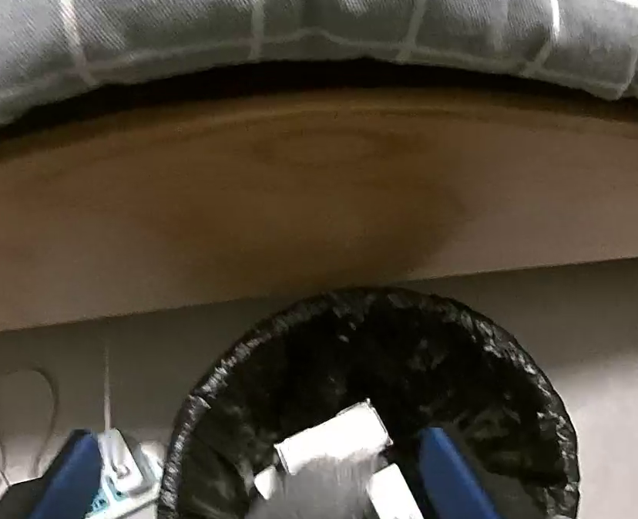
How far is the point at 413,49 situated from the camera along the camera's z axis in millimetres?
139

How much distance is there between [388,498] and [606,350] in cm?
41.1

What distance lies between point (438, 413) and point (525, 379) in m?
0.102

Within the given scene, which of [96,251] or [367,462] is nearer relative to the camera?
[96,251]

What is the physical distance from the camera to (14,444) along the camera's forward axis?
46.3 cm

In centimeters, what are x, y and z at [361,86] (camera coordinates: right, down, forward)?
(1.8, -6.7, 17.6)

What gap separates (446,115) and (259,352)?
190mm

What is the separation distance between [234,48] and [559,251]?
294 millimetres

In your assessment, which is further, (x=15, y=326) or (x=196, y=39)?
(x=15, y=326)

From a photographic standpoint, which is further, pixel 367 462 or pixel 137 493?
pixel 137 493

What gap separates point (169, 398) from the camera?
50.6cm

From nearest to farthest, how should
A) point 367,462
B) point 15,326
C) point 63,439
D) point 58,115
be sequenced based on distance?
point 58,115
point 15,326
point 367,462
point 63,439

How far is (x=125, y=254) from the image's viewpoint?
234mm

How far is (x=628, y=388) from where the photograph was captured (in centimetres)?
57.4

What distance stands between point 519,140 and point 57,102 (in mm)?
201

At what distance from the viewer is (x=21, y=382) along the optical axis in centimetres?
49.9

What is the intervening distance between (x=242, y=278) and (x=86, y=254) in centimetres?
9.6

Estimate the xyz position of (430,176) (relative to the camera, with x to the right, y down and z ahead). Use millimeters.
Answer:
(54, -41, 224)

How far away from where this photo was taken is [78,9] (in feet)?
0.323

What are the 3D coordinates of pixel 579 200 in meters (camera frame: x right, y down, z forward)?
(0.164, -0.041, 0.266)

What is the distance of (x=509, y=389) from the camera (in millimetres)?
318

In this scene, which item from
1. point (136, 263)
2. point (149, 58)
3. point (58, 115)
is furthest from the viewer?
point (136, 263)

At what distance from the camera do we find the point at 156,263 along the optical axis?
0.818ft
